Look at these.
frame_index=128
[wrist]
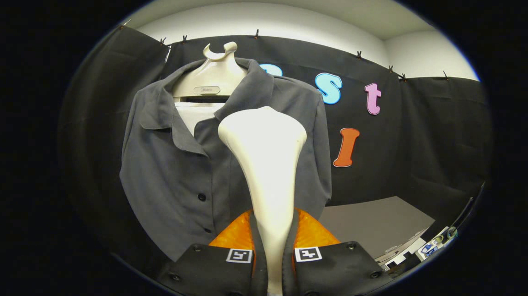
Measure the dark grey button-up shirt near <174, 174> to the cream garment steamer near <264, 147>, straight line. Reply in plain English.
Close to 20.0 centimeters.
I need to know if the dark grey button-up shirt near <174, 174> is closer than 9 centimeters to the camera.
No.
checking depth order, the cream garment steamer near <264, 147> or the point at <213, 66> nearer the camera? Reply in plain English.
Pretty sure it's the cream garment steamer near <264, 147>.
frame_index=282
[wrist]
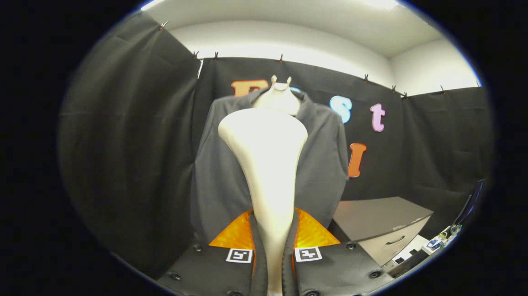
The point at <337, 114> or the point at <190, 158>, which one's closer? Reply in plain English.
I'd say the point at <337, 114>.
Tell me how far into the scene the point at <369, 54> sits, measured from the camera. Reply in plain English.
About 104.2 centimeters from the camera.
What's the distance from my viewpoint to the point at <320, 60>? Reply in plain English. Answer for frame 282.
105.9 centimeters from the camera.
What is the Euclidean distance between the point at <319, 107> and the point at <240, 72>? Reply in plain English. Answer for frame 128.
Roughly 16.1 centimeters.
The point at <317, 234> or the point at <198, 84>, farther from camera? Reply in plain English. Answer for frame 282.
It's the point at <198, 84>.
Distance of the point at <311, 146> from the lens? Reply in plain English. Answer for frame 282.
The camera is 38.8 centimeters from the point at <311, 146>.
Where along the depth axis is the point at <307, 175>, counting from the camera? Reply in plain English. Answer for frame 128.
Looks like 24.7 centimeters.
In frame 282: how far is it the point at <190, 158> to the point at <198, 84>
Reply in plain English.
Approximately 70.2 centimeters.
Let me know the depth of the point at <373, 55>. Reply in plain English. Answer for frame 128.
77.8 centimeters from the camera.
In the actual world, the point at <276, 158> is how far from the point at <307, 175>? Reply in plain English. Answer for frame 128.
Just about 14.3 centimeters.
